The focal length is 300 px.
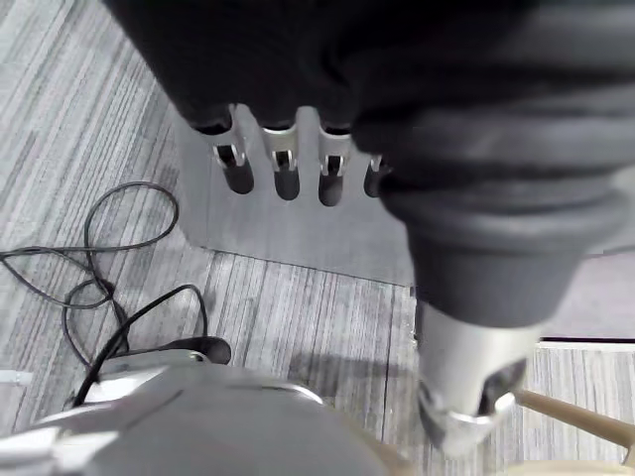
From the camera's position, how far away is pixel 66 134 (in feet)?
1.718

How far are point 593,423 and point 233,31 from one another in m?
0.625

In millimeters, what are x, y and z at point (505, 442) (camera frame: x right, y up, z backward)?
(436, -478, -725)

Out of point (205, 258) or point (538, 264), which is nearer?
point (538, 264)

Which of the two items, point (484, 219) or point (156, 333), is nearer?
point (484, 219)

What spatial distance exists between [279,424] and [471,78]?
7.73 inches

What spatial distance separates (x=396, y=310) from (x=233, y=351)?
363 millimetres

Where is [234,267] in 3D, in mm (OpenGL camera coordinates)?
(-177, -41, -580)

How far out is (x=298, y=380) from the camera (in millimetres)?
581

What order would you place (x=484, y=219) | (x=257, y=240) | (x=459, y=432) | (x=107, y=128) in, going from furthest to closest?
(x=107, y=128)
(x=257, y=240)
(x=459, y=432)
(x=484, y=219)

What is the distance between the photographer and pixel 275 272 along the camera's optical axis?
60.6cm

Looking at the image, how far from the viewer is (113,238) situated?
20.44 inches

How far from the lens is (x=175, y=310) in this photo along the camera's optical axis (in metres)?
0.530

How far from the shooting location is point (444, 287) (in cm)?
7.7

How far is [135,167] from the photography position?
1.820ft

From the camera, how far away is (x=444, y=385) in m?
0.104

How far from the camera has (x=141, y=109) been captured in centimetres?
57.9

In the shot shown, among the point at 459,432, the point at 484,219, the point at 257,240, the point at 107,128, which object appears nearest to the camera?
the point at 484,219

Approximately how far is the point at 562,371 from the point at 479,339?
1047mm

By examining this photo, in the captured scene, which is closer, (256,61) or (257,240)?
(256,61)

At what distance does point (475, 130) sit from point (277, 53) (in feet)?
0.142

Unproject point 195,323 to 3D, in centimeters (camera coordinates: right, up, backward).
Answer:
(-23.4, -14.0, -53.8)

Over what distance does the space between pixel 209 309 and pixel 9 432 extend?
1.045 ft
